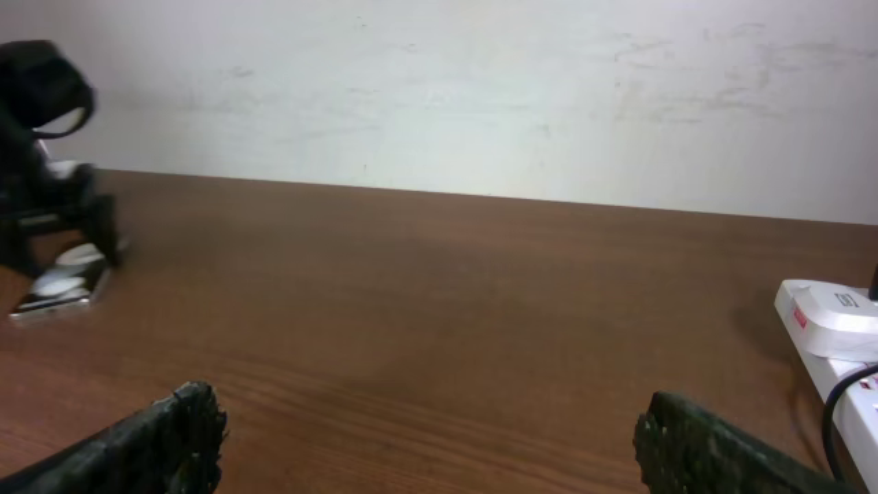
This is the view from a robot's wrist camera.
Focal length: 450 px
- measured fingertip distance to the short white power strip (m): 0.331
